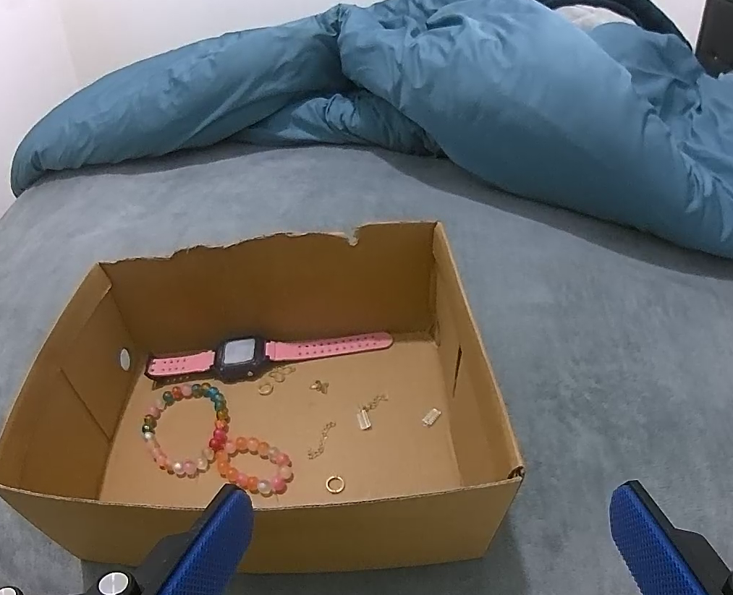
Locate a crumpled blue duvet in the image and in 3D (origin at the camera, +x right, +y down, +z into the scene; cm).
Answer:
[495,88], at (13.9, -25.1, 46.5)

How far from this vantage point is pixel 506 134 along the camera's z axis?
1.601 ft

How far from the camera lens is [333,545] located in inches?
7.86

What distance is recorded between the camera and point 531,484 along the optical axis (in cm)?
27.3

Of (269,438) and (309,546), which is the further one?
(269,438)

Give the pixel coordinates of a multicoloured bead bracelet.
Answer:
(184, 424)

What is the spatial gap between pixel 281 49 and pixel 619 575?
834 mm

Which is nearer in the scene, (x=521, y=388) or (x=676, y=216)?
(x=521, y=388)

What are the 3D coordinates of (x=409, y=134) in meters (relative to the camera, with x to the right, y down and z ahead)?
(0.063, -0.269, 0.693)

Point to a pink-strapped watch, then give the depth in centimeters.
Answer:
[239,356], 37.2 centimeters

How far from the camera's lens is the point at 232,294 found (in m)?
0.368

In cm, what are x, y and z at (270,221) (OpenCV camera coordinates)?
(-12.8, -10.2, 57.3)

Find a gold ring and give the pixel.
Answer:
(336, 484)

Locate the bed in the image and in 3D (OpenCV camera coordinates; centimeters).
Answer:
(640, 363), at (25.1, 5.4, 35.1)

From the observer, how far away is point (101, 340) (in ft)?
1.103

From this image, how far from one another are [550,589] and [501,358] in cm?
20.3

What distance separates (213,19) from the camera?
163.2 cm

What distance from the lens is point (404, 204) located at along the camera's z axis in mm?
579

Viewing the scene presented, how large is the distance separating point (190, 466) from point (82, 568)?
0.416 feet

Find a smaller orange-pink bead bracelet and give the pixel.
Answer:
(256, 464)

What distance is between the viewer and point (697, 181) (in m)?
0.390

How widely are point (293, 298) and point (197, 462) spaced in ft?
0.508
